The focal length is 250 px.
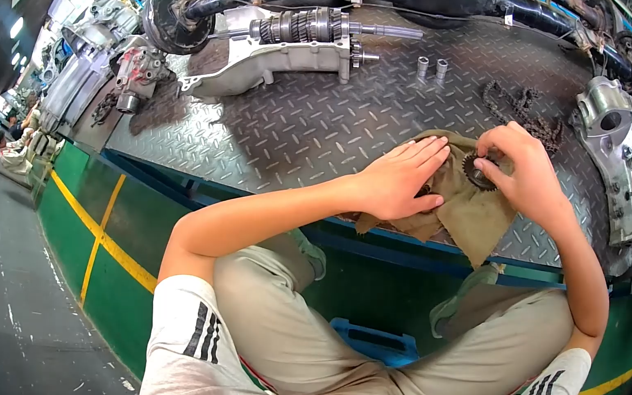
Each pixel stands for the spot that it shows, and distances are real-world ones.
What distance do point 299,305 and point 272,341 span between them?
0.249ft

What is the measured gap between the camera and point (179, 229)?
12.93 inches

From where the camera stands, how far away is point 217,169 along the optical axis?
0.44 m

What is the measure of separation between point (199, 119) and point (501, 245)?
63.2 cm

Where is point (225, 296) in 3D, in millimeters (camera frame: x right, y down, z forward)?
(-125, 141, 320)

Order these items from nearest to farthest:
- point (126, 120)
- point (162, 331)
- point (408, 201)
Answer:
point (162, 331)
point (408, 201)
point (126, 120)

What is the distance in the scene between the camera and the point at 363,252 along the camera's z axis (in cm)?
77.8

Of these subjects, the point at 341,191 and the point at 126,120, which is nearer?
the point at 341,191

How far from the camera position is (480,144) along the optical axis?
0.867ft

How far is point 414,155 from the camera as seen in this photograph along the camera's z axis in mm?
352

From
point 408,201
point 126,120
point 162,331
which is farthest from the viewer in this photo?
point 126,120

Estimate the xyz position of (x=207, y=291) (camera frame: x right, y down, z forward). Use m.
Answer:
(-0.135, 0.122, 0.282)

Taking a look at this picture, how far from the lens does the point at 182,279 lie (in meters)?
0.28

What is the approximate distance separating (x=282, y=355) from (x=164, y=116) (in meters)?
0.61

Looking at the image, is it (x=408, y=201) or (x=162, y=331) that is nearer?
(x=162, y=331)

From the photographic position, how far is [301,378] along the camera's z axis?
1.217 feet

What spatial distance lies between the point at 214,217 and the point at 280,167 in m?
0.15

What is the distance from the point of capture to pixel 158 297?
264mm

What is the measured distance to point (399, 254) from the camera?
0.75 meters

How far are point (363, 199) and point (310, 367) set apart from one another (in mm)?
322

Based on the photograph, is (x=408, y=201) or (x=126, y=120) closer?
(x=408, y=201)

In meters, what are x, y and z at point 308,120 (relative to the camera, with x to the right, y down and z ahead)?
(-0.012, -0.137, 0.436)

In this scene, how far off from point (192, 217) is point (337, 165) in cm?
23.3
